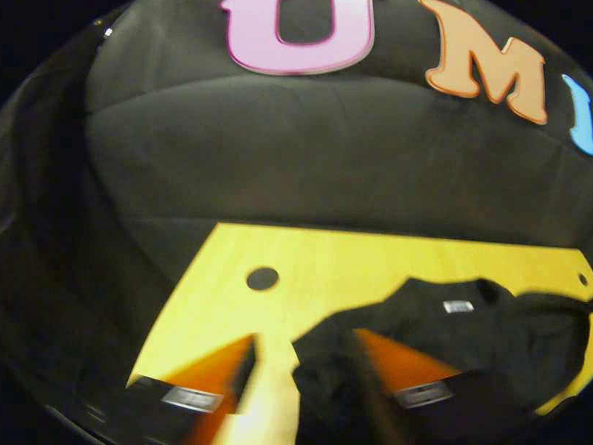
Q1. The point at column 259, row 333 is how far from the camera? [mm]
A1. About 255 millimetres

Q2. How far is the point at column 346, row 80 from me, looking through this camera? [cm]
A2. About 31.6 centimetres

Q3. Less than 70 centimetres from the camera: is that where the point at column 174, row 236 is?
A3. Yes

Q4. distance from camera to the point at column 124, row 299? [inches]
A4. About 19.9 inches

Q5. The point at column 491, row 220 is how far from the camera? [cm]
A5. About 41.4 centimetres

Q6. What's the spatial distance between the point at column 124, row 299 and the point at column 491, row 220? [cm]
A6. About 102.7 centimetres

